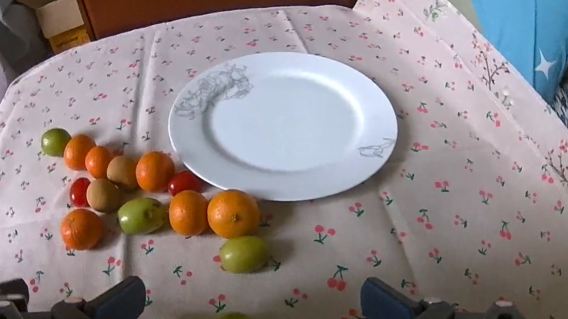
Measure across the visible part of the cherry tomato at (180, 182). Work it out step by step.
Real size ~ 2.3 cm
Opposite edges: (168, 184), (199, 179)
Size in the image = sqrt((199 - 168)**2 + (184 - 179)**2) = 31 px
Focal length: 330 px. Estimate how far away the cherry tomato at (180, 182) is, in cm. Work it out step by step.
Depth = focal length * real size / size in the image = 330 * 2.3 / 31 = 24.5 cm
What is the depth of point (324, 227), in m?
0.227
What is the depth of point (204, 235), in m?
0.229
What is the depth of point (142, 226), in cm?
22.0
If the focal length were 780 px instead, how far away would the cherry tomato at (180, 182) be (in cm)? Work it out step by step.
Depth = focal length * real size / size in the image = 780 * 2.3 / 31 = 57.9 cm
